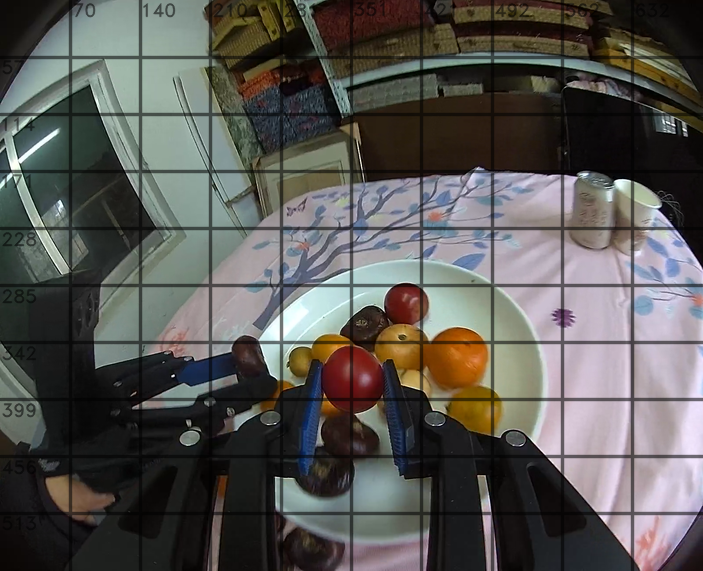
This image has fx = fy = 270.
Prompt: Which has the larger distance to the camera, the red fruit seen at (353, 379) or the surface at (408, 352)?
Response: Comparing the surface at (408, 352) and the red fruit seen at (353, 379), the more distant object is the surface at (408, 352).

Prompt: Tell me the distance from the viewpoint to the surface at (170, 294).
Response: The distance between the lens and the surface at (170, 294) is 1091 mm.

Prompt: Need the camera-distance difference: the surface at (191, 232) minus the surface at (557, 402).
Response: Seen from the camera, the surface at (191, 232) lies further off than the surface at (557, 402) by about 1001 mm.

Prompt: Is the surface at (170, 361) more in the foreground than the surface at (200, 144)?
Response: yes

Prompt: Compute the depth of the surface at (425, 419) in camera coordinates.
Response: Relative to the camera, the surface at (425, 419) sits at a depth of 78 mm.

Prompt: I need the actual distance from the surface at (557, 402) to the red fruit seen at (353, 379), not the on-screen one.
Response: The real-world distance between the surface at (557, 402) and the red fruit seen at (353, 379) is approximately 173 mm.

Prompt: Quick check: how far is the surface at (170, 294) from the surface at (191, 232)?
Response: From the surface at (170, 294) to the surface at (191, 232) it is 326 mm.

